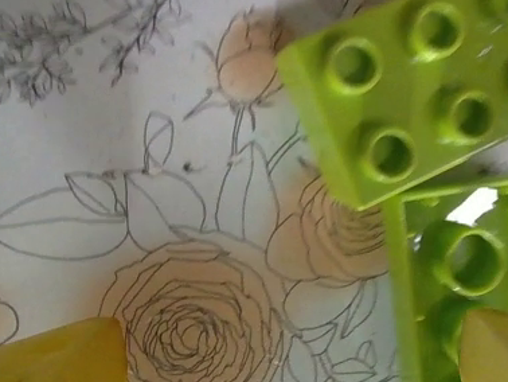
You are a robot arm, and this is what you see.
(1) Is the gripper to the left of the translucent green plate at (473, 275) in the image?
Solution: yep
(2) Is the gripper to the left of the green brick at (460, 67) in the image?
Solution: yep
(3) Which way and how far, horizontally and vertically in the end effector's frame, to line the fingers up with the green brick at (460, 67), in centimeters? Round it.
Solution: It's 3 centimeters right and 4 centimeters up in the gripper's frame.
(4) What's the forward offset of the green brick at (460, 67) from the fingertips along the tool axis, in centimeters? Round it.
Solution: 2 centimeters from the fingertips.
